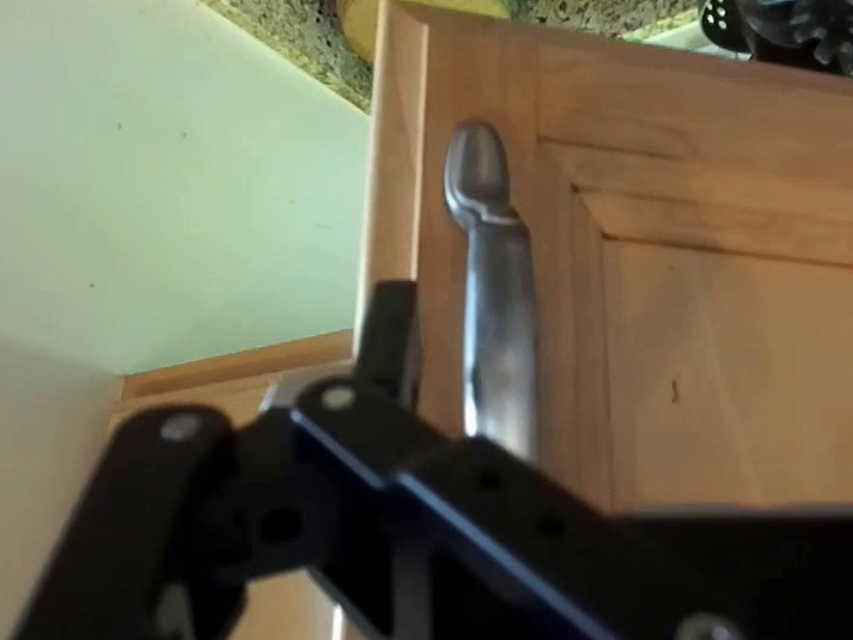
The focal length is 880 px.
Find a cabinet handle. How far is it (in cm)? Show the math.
Position in the image: (500, 325)
Edge pixels: (464, 295), (534, 289)
Apparent size = sqrt((534 - 464)^2 + (295 - 289)^2) = 70 px
True size: about 1.4 cm
Distance = focal length * true size / apparent size = 880 * 1.4 / 70 = 17.6 cm
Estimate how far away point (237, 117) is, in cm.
91.0
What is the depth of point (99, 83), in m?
0.781
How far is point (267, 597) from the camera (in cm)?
53.4
